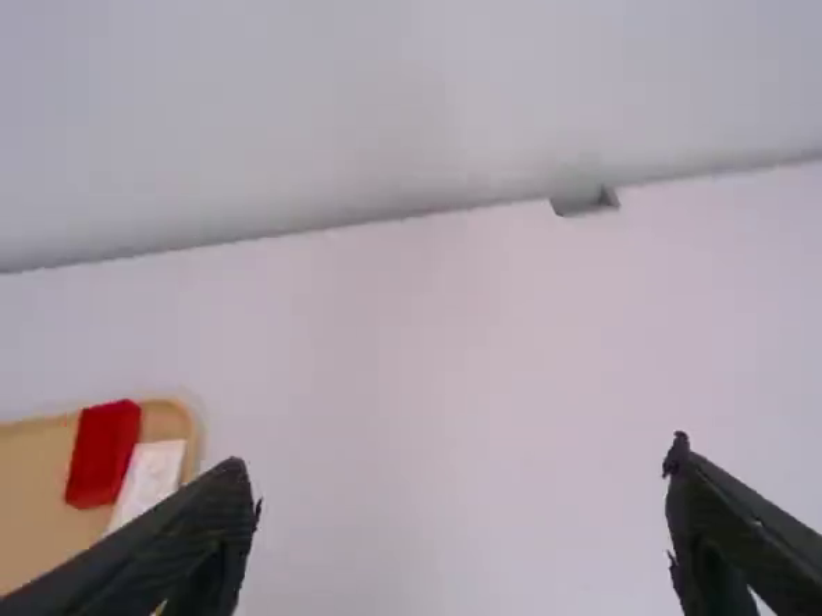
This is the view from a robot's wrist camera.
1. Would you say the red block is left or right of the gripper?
Left, judging by the image.
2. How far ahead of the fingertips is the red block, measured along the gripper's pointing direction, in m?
0.196 m ahead.
